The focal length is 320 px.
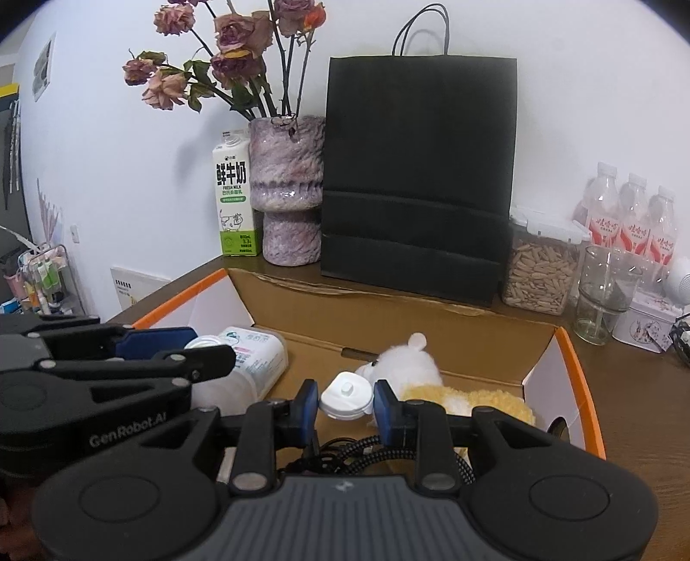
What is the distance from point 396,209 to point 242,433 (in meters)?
0.377

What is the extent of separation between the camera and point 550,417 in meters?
0.187

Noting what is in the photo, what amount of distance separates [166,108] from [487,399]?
1.732 feet

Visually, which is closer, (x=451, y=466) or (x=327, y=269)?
(x=451, y=466)

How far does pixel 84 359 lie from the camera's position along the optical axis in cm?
13.0

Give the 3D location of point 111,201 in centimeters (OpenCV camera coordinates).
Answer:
(-80.0, -37.5, 83.1)

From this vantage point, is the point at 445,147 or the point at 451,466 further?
the point at 445,147

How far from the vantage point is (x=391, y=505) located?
5.0cm

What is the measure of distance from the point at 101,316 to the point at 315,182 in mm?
1406

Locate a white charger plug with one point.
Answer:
(346, 395)

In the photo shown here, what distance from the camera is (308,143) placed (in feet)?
1.374

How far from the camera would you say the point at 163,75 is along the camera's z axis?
0.315 meters

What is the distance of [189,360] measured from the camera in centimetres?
13.2

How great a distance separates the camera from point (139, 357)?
14.9 centimetres

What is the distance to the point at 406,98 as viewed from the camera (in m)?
0.330

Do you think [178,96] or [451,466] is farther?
[178,96]

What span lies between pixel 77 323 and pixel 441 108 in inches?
16.10

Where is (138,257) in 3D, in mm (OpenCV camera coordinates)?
(-684, -179, 885)
